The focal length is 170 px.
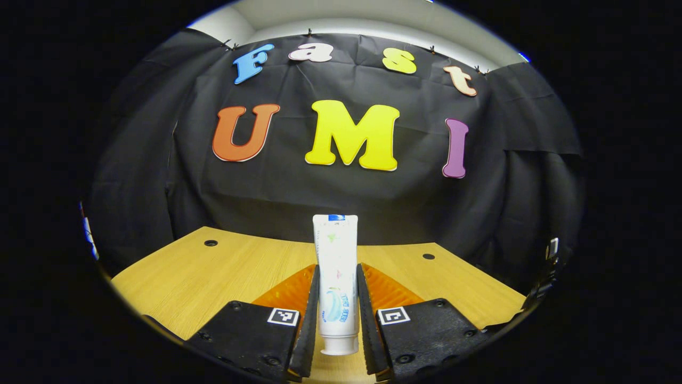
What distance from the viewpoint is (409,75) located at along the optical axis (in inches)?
22.36

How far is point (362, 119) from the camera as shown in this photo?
22.39 inches

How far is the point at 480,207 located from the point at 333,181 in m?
0.673

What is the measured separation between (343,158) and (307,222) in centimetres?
28.7

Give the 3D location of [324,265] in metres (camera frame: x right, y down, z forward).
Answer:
(-0.011, 0.062, 0.122)

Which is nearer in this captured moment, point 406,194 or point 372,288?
point 372,288

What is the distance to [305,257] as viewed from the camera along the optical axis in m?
0.483

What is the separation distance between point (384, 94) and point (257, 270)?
81.8 centimetres

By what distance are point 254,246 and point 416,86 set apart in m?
0.999

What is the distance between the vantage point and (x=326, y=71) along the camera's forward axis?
535 millimetres

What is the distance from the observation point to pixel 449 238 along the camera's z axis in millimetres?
629

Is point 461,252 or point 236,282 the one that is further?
point 461,252

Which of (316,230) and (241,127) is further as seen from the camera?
(241,127)

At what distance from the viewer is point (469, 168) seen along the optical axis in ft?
1.915

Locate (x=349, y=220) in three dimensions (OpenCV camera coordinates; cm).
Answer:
(0.8, 2.2, 13.3)

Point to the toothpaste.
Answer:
(335, 267)

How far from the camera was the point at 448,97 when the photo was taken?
1.911ft

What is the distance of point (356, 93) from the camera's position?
55.4cm
